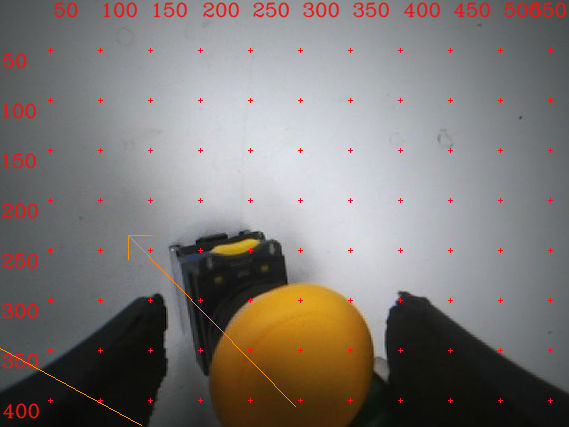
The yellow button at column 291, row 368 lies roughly 1 centimetre from the fingertips.
